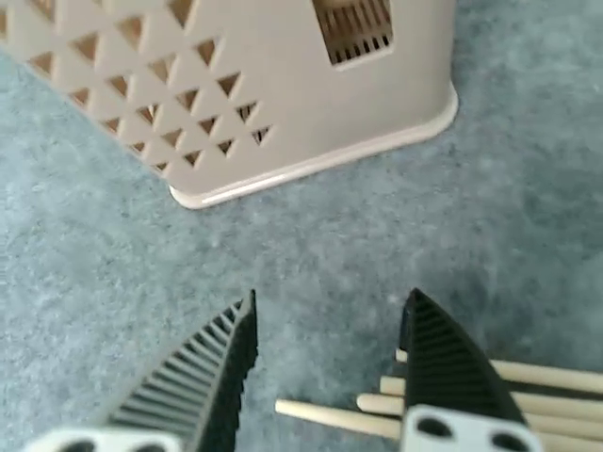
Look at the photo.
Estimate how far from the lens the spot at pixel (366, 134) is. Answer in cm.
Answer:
It's 17cm away.
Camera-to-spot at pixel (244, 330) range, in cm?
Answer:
The camera is 11cm from the spot at pixel (244, 330).
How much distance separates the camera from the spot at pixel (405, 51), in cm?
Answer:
The spot at pixel (405, 51) sits about 13cm away.
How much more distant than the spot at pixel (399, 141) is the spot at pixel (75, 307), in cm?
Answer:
That's about 3cm.
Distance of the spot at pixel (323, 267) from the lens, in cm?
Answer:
About 17cm.
